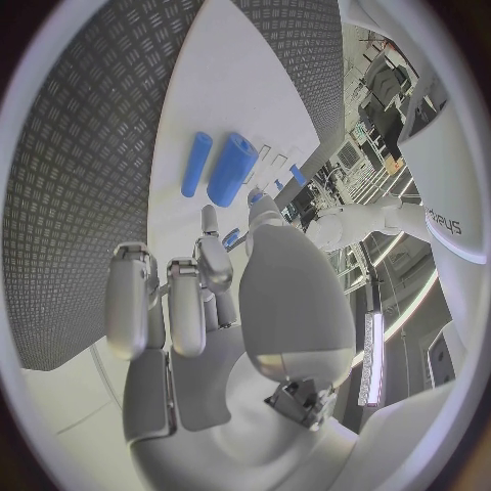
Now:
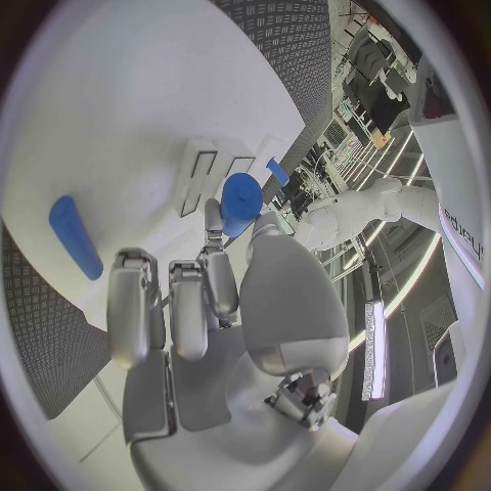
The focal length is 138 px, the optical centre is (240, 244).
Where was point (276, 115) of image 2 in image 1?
[300, 133]
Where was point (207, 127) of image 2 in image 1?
[264, 133]
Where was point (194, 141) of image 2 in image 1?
[258, 139]
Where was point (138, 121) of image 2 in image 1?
[241, 118]
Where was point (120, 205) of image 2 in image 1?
[213, 159]
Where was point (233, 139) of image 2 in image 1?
[274, 144]
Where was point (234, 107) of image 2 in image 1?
[279, 125]
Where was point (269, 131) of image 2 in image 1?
[294, 144]
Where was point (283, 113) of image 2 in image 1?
[305, 132]
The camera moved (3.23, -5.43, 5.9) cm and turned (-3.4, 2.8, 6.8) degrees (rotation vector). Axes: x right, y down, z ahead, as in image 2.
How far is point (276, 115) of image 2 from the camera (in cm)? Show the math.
Same point in image 1: (300, 133)
Lens distortion: too large to triangulate
Depth ≈ 13.2 cm
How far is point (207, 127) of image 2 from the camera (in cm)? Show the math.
Same point in image 1: (264, 133)
Lens distortion: too large to triangulate
Depth ≈ 8.1 cm
